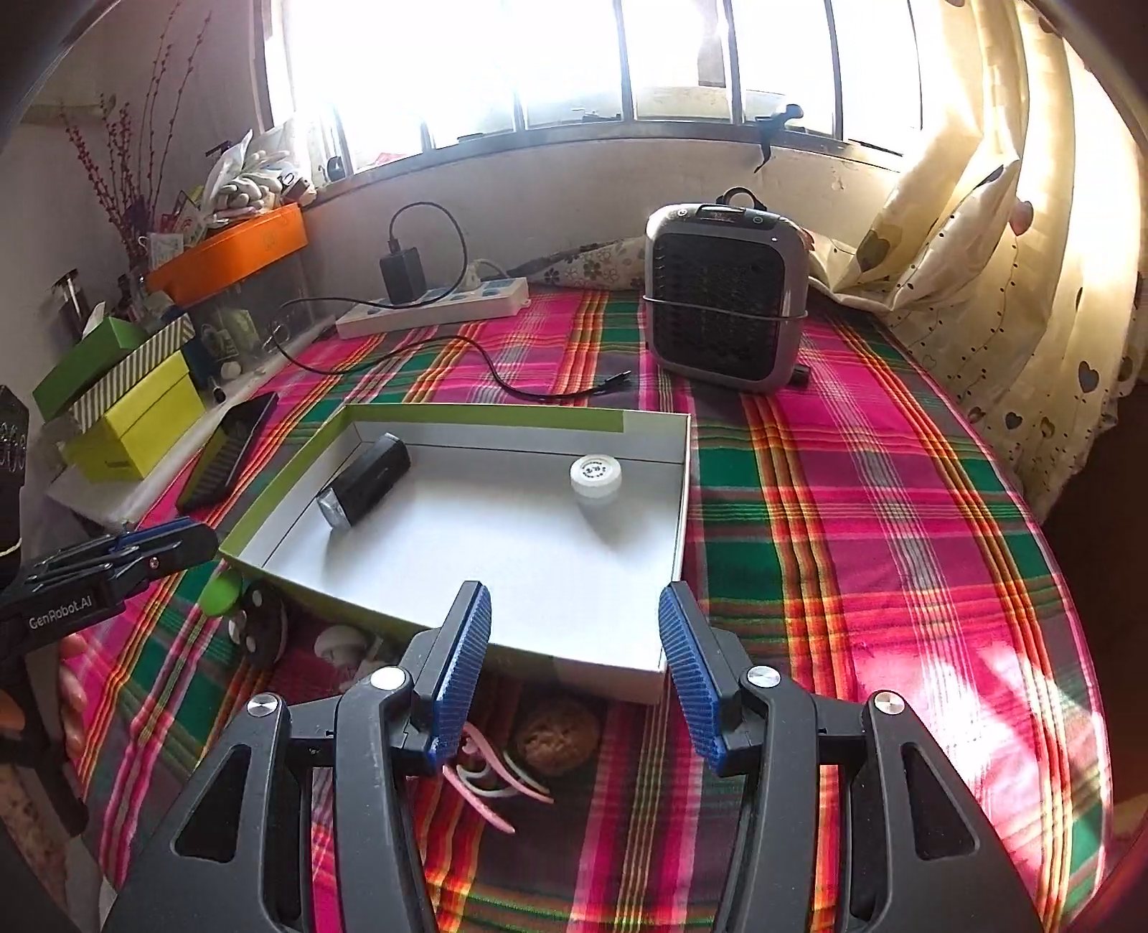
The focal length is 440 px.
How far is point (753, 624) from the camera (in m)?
0.175
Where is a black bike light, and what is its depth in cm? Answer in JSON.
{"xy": [367, 481], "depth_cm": 24.5}
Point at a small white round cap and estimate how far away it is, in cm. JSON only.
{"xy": [596, 478], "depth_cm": 22.6}
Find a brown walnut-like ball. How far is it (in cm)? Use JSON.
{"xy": [558, 736], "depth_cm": 13.1}
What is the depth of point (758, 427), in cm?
27.6
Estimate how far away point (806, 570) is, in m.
0.190
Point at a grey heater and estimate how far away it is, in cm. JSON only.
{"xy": [725, 302], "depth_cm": 26.8}
